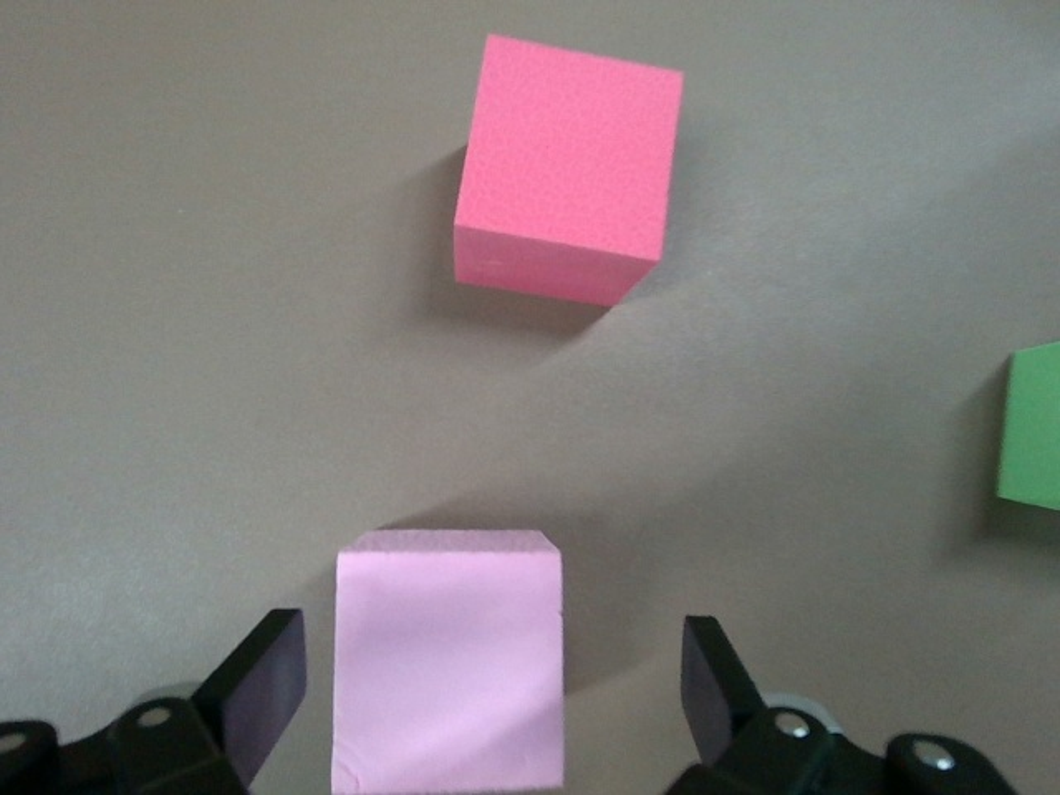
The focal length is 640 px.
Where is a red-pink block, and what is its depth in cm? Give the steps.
Pixel: (568, 164)
Endpoints: (465, 157), (668, 191)
Size in the image = √((668 − 465)² + (191 − 157)²) = 206 px
True size ≈ 5.9 cm
Depth = focal length × true size / size in the image = 640 × 5.9 / 206 = 18.3 cm
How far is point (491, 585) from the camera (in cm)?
16.8
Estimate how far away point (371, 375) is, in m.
0.231
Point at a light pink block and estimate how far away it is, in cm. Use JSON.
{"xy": [448, 661], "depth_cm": 16.5}
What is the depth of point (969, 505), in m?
0.249
